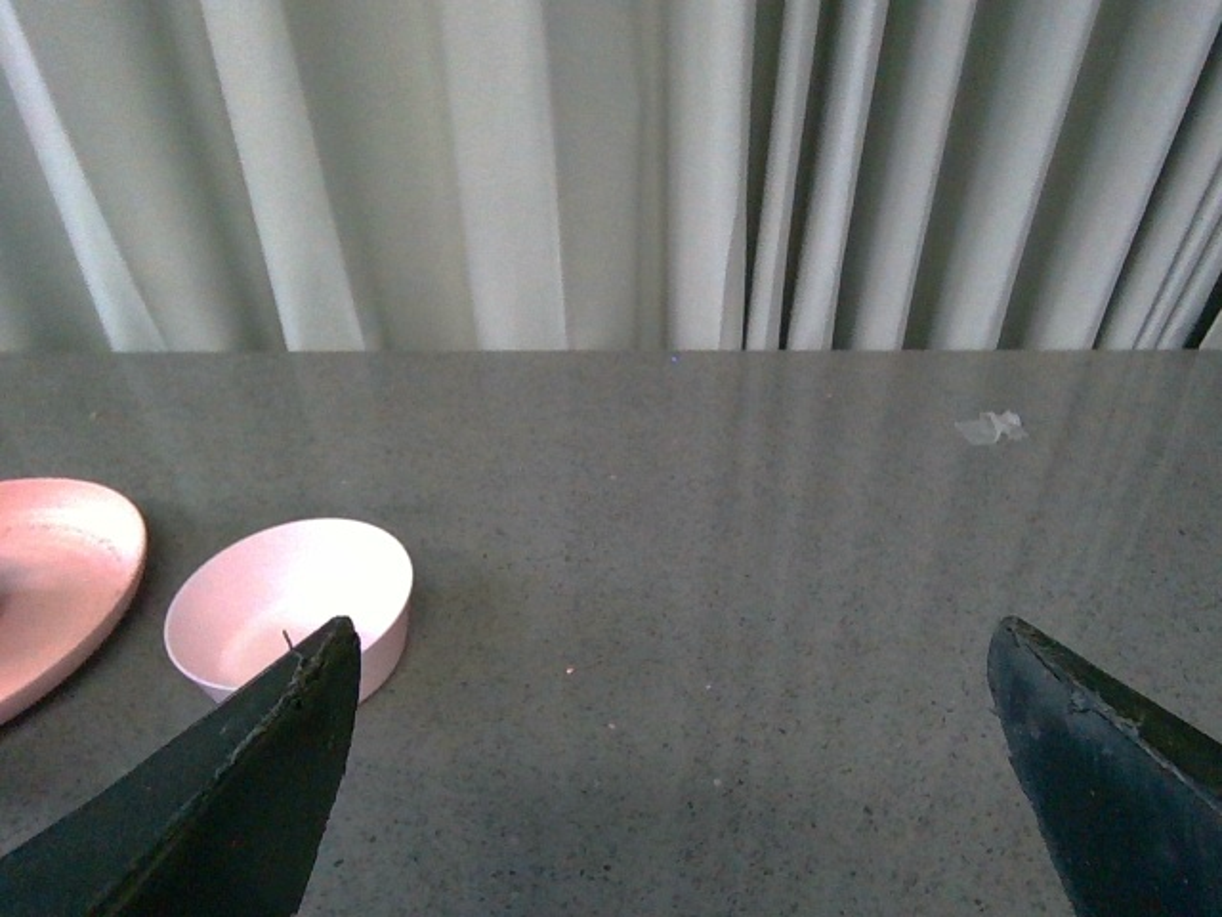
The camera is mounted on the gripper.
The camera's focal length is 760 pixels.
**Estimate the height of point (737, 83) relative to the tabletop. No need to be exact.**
231 millimeters

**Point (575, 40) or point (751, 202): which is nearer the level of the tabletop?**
Point (751, 202)

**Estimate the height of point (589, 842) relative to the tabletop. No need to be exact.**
0 millimeters

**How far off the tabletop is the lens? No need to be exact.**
307 millimeters

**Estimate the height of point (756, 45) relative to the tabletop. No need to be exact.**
255 millimeters

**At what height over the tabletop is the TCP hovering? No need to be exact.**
232 millimeters

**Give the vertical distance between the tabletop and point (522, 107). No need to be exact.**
212 millimeters

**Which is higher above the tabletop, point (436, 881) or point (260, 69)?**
Point (260, 69)

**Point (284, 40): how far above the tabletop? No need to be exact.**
260 millimeters

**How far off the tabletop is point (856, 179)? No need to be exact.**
158 millimeters

